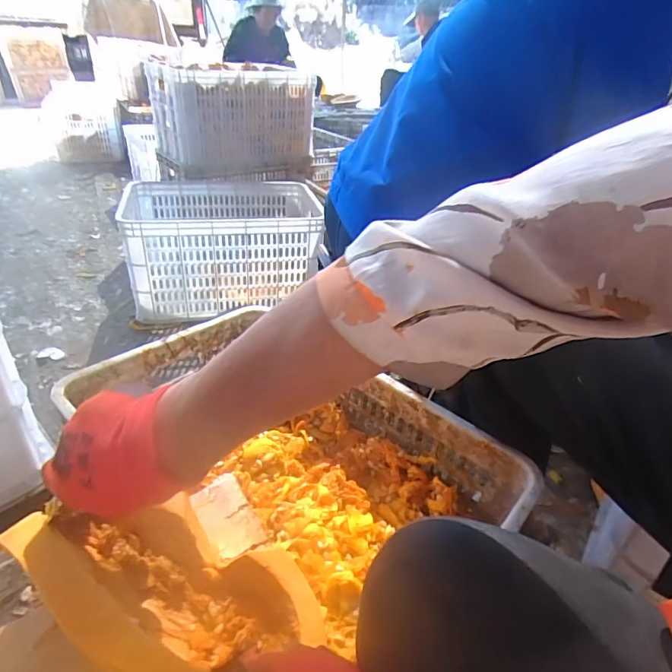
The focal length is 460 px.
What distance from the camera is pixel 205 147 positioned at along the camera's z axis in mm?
1416

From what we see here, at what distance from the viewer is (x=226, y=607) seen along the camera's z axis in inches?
13.19

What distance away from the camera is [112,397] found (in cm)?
31.2

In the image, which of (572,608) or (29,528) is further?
(29,528)

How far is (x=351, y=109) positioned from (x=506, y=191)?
2.730 metres

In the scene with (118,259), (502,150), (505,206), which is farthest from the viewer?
(118,259)

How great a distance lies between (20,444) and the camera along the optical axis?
0.455 meters

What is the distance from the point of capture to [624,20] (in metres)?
0.727

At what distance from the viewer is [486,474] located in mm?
580

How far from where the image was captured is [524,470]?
539mm

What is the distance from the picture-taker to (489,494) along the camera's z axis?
0.591 metres

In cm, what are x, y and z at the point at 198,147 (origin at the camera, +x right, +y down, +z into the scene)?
(-41.9, -57.6, 140.3)

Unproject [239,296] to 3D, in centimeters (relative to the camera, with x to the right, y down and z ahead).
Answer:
(-25.8, -10.5, 123.4)

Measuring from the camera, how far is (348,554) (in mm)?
526

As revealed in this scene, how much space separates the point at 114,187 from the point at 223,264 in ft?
3.536

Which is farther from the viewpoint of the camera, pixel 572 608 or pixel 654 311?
pixel 572 608

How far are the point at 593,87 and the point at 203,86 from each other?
99.9cm

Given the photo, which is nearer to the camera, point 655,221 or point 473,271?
point 655,221

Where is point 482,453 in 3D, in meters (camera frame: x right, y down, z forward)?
(0.183, 0.147, 0.575)

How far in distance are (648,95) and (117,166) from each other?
6.700 feet

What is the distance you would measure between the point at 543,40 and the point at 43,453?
2.965 ft

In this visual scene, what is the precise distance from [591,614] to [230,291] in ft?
3.571

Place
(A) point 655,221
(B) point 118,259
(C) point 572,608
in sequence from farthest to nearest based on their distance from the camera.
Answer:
(B) point 118,259, (C) point 572,608, (A) point 655,221
